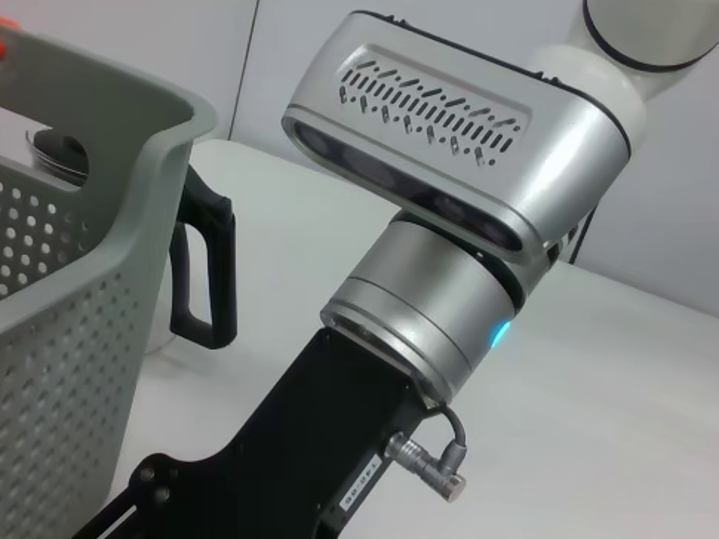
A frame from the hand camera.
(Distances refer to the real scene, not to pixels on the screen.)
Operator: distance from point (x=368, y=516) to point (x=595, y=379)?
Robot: 27.2 cm.
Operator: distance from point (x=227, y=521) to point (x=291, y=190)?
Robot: 59.6 cm.
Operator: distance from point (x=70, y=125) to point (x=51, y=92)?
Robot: 1.6 cm.
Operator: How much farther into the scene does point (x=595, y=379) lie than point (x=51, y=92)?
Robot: 27.4 cm.
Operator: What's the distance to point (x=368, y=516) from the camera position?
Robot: 46.0 cm.
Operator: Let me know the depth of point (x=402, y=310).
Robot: 29.6 cm.
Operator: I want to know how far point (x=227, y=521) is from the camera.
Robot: 28.7 cm.
